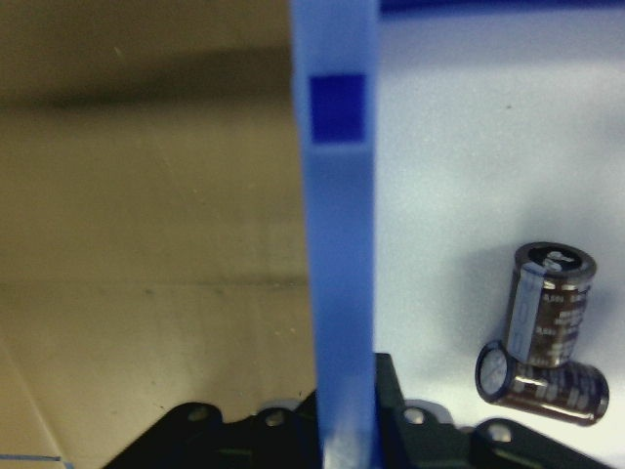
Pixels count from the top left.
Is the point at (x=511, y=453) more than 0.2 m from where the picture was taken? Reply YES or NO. NO
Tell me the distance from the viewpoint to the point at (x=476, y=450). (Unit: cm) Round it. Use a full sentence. The point at (x=476, y=450) has a depth from the camera of 10 cm.
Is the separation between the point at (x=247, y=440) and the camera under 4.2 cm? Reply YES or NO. NO
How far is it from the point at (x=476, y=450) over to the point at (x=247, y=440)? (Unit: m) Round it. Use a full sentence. The distance from the point at (x=476, y=450) to the point at (x=247, y=440) is 0.05 m.
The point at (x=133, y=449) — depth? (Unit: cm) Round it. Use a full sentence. Measured from the camera, the point at (x=133, y=449) is 10 cm away.
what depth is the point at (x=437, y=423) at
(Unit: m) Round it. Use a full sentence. From the viewpoint of this photo, the point at (x=437, y=423) is 0.11 m away.
